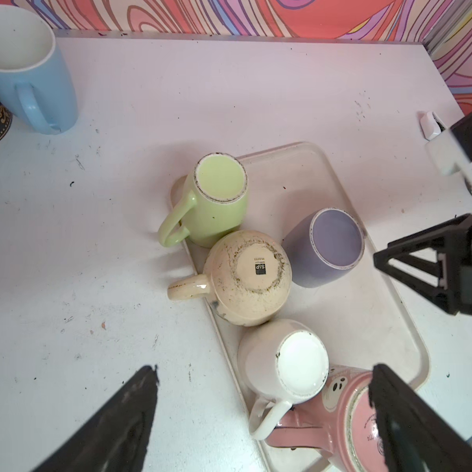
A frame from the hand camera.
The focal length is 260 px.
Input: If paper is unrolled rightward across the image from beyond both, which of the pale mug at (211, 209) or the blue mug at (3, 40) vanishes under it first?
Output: The blue mug
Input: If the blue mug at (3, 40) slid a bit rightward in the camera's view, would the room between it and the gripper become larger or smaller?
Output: Smaller
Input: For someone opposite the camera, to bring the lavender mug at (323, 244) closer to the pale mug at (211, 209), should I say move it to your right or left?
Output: Right
